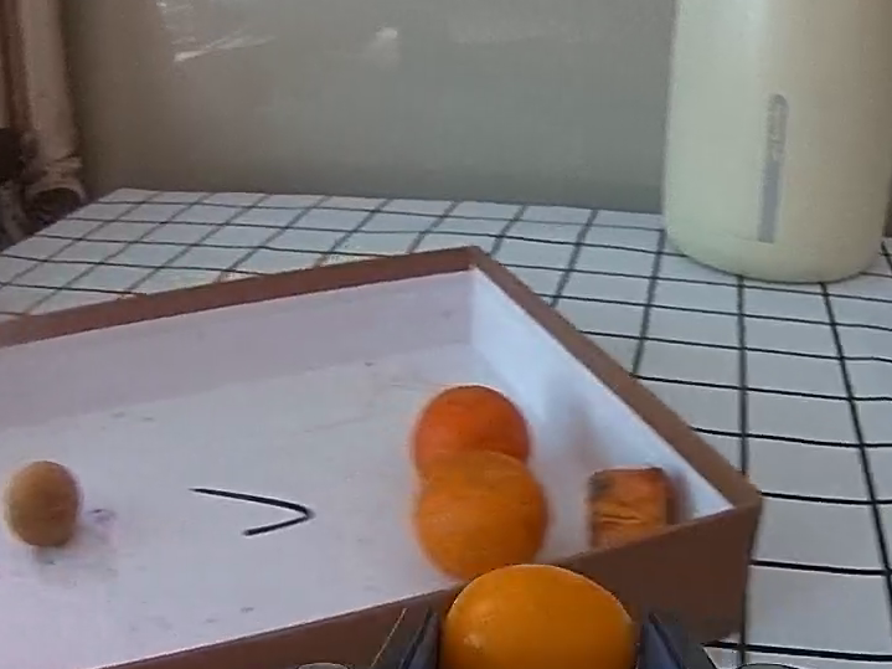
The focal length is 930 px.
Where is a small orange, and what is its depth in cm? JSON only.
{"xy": [470, 416], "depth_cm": 29.8}
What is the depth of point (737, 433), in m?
0.357
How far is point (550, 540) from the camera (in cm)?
29.2
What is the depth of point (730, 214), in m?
0.485
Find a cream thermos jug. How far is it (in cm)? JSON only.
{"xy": [788, 13], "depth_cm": 43.1}
